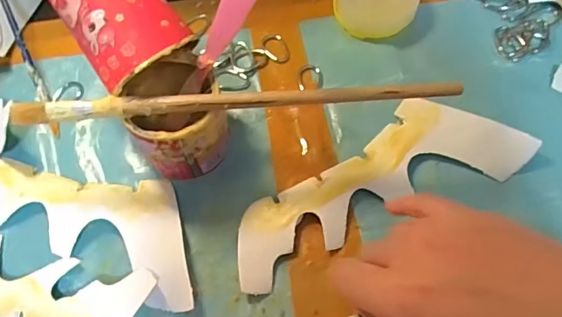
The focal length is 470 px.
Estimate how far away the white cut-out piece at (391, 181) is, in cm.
33.7
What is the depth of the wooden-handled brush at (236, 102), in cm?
28.3
